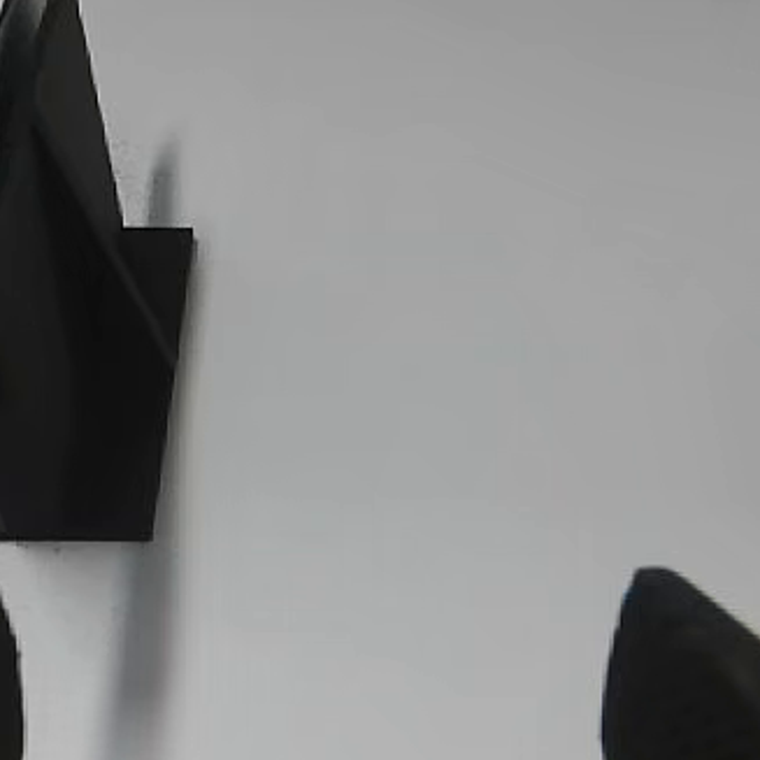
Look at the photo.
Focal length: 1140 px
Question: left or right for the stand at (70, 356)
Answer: Left.

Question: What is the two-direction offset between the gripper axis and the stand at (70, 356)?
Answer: Left 8.1 cm, down 6.8 cm.

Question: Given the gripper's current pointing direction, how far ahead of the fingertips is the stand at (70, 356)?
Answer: Approximately 27.6 cm.

